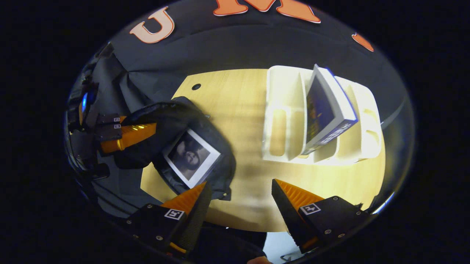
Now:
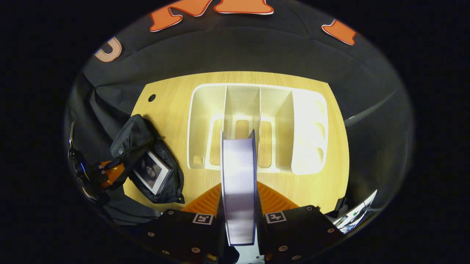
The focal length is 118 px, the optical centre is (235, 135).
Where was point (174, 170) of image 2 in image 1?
[226, 155]
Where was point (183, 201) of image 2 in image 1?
[228, 198]
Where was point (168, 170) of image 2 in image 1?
[219, 154]
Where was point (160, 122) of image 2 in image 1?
[208, 107]
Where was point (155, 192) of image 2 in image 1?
[192, 184]
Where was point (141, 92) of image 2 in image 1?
[182, 82]
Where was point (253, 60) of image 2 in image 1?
[304, 60]
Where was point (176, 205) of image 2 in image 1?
[218, 202]
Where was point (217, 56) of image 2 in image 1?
[273, 52]
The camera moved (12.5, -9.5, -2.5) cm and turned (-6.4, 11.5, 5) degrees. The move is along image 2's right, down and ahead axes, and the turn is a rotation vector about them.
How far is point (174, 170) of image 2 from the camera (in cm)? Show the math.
Same point in image 1: (226, 155)
Lens distortion: too large to triangulate
Depth by eye ≈ 35.6 cm
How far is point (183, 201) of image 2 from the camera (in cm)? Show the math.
Same point in image 1: (228, 198)
Lens distortion: too large to triangulate
Depth by eye ≈ 34.3 cm
